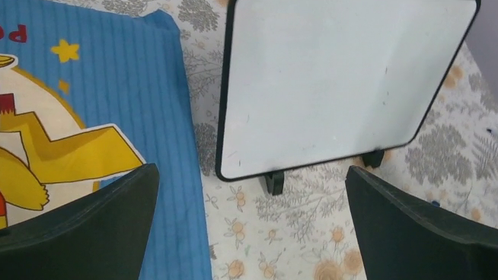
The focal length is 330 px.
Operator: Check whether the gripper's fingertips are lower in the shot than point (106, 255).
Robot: no
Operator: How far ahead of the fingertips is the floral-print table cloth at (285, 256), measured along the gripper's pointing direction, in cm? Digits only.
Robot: 5.2
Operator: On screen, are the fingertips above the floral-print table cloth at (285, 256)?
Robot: yes
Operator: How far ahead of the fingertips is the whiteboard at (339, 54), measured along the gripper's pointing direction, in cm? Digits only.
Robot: 18.3
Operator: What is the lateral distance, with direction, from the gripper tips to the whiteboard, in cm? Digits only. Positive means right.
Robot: 8.1
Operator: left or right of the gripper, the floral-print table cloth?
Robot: right
